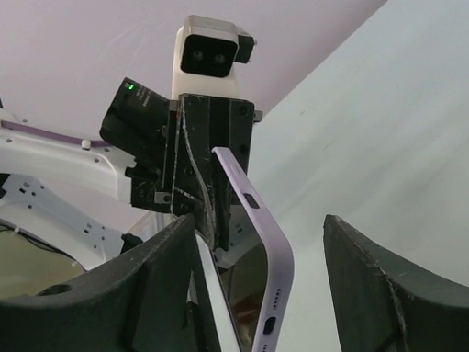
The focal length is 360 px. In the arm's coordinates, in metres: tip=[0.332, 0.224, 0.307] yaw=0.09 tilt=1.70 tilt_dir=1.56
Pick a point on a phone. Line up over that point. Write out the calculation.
Phone: pixel (256, 282)
Going straight down, the gripper lands at: (278, 237)
Offset right in the picture ≈ -0.022 m
Offset up in the picture ≈ -0.008 m
Picture right, in the arm's axes = (cos(yaw), sin(yaw)) = (cos(0.09), sin(0.09)) = (0.996, 0.090)
Picture up, in the arm's axes = (-sin(yaw), cos(yaw)) = (-0.090, 0.996)
Move = offset right · picture right + offset up · picture up = -0.022 · (0.996, 0.090) + (-0.008) · (-0.090, 0.996) = (-0.021, -0.010) m
New position = tip + move = (0.332, 0.224) + (-0.021, -0.010) = (0.311, 0.214) m
Length of the move = √((-0.021)² + (-0.010)²) = 0.023 m
Lined up to begin with (within 0.02 m)? 0.023 ≥ 0.02, so no
